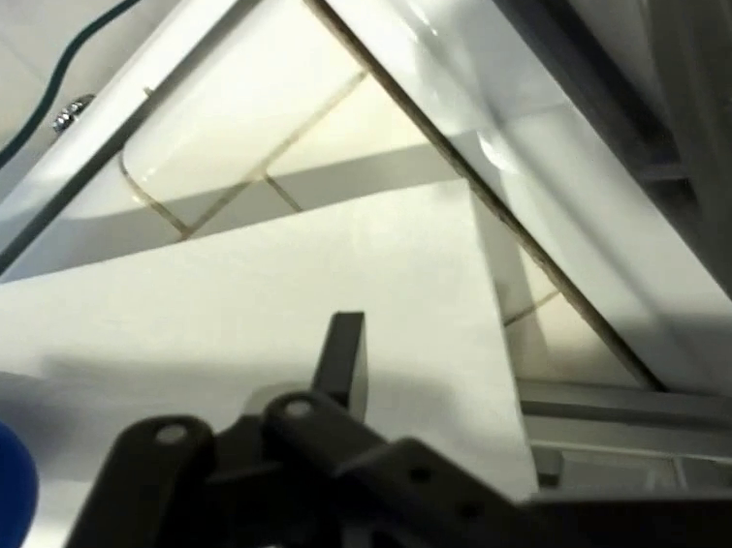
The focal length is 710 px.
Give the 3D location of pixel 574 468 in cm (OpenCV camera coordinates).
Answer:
(7.7, 7.2, 26.0)

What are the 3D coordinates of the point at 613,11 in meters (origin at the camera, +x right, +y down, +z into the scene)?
(0.085, -0.090, 0.235)

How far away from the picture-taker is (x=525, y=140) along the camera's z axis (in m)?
0.258

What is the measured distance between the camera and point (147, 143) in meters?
0.289

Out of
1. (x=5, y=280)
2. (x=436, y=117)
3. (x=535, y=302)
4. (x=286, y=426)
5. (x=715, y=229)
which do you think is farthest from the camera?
(x=5, y=280)

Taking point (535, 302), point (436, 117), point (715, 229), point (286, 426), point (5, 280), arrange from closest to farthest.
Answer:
point (286, 426), point (715, 229), point (436, 117), point (535, 302), point (5, 280)

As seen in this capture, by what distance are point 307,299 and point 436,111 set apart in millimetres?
83

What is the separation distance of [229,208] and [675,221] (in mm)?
175

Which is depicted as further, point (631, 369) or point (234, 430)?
point (631, 369)

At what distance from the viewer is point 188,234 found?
30.3 centimetres

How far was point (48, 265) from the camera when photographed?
32.6 centimetres

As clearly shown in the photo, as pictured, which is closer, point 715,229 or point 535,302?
point 715,229

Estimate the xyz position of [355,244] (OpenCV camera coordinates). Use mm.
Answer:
(-3, -11, 251)

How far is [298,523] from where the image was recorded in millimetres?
120

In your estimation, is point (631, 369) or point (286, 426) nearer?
point (286, 426)

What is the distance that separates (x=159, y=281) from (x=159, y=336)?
0.023m

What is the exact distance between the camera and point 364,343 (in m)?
0.147

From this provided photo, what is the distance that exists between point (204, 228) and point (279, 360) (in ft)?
0.223

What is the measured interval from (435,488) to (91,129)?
0.316m

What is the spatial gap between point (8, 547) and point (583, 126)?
10.21 inches

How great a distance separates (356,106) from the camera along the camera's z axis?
0.262m

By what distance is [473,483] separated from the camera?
90 mm

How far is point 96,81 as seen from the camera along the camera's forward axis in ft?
4.530
